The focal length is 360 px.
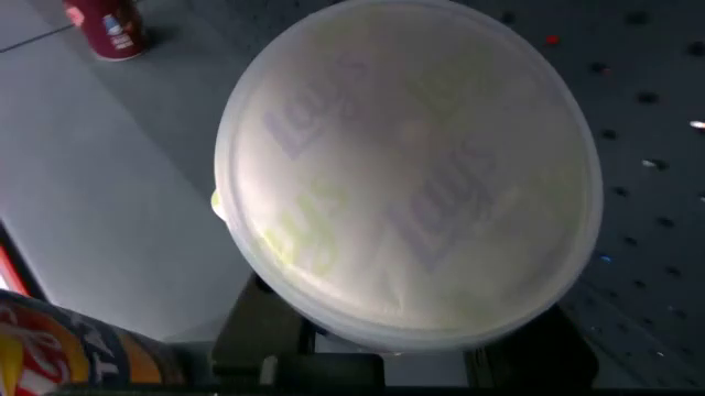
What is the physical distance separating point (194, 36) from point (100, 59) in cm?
10.7

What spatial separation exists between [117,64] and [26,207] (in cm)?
19.1

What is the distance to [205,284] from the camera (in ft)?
0.912

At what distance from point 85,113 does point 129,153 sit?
3.17 inches

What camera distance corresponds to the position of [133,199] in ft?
1.038

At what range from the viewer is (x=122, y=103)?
378 mm

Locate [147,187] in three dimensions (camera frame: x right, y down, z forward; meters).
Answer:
(-0.180, -0.010, 0.324)

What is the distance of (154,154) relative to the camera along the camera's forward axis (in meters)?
0.344

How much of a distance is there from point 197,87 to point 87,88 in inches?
4.65

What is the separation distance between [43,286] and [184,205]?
0.373 feet

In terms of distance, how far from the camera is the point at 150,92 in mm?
387

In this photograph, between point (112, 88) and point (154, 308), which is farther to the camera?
point (112, 88)

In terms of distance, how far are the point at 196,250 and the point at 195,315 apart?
0.052m

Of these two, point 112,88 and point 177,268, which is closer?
point 177,268

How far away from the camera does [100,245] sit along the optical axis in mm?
293

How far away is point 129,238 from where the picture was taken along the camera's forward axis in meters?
0.297

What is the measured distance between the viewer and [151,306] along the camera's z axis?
0.268m

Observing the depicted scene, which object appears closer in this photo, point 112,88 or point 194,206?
point 194,206

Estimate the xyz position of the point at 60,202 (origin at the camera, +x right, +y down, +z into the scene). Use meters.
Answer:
(-0.249, 0.003, 0.313)

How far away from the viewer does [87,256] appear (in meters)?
0.287

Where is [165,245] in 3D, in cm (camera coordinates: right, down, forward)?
(-14.8, 3.8, 29.4)
